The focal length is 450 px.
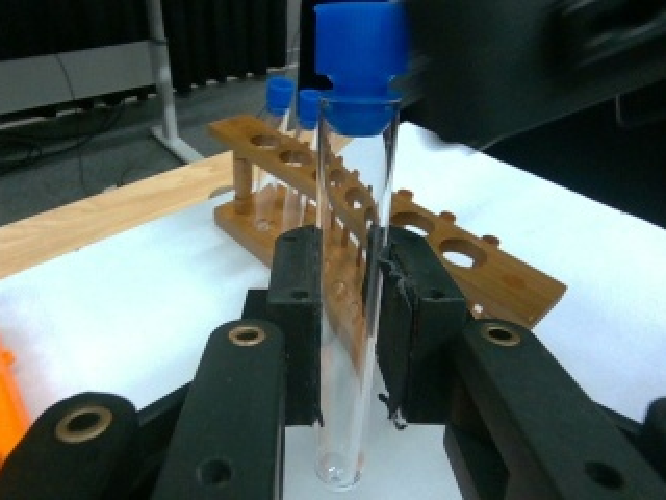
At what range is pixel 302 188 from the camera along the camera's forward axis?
0.867 feet

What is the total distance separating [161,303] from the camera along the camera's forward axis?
0.29 m

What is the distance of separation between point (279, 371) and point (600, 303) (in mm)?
335

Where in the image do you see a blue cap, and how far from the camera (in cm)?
[361,63], 6.3 cm

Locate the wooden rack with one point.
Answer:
(444, 244)

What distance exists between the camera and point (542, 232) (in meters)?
0.40

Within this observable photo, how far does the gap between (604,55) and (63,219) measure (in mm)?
418

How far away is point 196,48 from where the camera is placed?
7.091 ft

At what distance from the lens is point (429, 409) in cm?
8.3

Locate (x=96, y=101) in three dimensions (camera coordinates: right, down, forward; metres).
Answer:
(-1.059, -0.666, 1.951)

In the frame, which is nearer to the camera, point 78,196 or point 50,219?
point 50,219

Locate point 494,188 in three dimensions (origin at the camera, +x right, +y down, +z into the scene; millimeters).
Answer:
(156, -60, 451)

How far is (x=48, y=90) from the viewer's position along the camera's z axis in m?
1.40

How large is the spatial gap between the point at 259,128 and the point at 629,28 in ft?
0.88

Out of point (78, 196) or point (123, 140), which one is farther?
point (123, 140)

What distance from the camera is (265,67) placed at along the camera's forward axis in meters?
2.52

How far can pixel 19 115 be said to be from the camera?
1.77 m

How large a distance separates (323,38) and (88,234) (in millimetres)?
370

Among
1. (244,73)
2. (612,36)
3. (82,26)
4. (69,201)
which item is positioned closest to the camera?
(612,36)

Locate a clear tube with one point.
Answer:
(346, 303)
